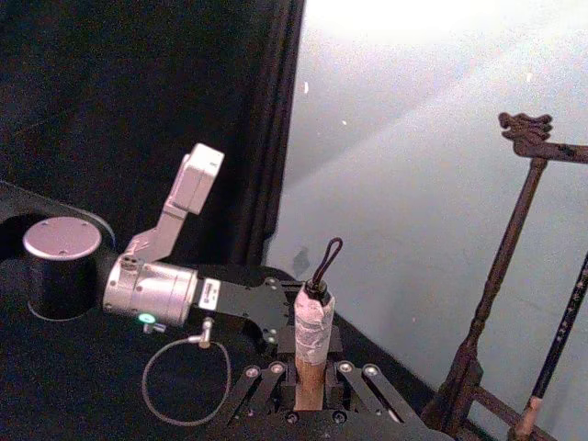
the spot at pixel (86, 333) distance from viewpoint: 49 cm
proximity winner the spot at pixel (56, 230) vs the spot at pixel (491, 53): The spot at pixel (56, 230)
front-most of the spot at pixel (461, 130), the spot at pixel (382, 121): The spot at pixel (461, 130)
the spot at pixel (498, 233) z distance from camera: 46 cm
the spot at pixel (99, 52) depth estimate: 72 cm
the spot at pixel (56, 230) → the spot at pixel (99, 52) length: 57 cm
